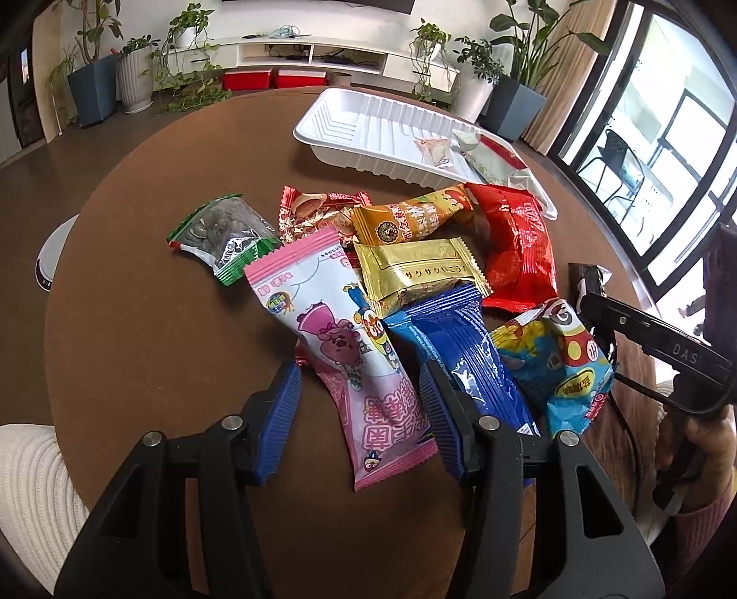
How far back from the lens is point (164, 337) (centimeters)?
12.3
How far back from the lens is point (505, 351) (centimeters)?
14.4
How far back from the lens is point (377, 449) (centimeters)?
10.9
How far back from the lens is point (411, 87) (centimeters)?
159.7
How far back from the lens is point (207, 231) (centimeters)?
14.2
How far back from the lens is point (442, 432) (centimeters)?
8.0
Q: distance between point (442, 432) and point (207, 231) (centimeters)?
15.2
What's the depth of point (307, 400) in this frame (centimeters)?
12.3
